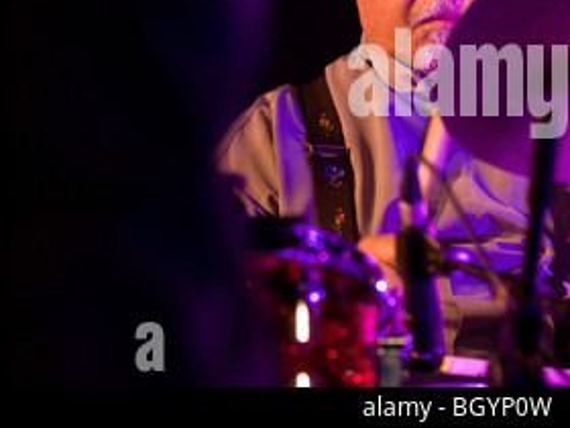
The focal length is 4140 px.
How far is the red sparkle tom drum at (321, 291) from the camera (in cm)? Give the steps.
Edge pixels: (302, 218), (302, 387)
Physical size ~ 14.4 cm
Apparent size = 387 - 218 = 169 px
Distance from the camera = focal length * physical size / apparent size = 4140 * 14.4 / 169 = 352.8 cm
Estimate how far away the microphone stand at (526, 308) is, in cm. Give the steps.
Edge pixels: (536, 139), (521, 388)
Physical size ~ 19.5 cm
Apparent size = sqrt((536 - 521)**2 + (388 - 139)**2) = 249 px
Distance from the camera = focal length * physical size / apparent size = 4140 * 19.5 / 249 = 324.2 cm
